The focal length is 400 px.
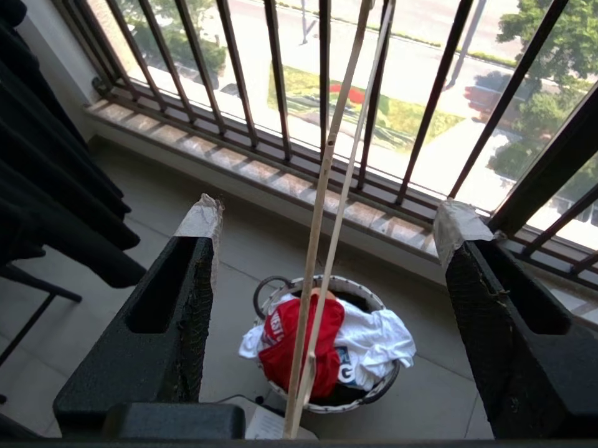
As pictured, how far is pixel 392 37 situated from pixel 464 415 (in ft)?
3.587

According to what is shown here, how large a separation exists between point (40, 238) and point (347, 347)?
28.51 inches

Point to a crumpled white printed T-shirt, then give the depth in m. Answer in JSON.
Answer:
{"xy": [376, 338], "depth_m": 1.011}

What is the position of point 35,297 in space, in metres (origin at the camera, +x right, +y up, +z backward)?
(-1.000, -0.278, -1.517)

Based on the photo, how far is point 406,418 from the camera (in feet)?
4.071

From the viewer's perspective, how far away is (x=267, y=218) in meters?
1.570

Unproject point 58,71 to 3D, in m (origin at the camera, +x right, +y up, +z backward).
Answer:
(-0.843, 0.533, -1.401)

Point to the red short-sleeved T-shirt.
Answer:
(327,338)

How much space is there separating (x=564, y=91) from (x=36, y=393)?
5.659 ft

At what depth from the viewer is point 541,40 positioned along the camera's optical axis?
0.636 metres

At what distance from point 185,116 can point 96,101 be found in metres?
0.414

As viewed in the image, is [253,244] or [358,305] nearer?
[358,305]

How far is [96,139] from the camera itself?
68.53 inches

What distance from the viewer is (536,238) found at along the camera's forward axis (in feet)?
3.530

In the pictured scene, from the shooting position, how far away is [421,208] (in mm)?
1184

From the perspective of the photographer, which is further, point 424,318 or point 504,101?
point 424,318

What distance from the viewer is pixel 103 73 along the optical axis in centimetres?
149.3

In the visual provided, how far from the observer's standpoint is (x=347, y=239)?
1381 millimetres

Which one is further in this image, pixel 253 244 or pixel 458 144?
pixel 253 244
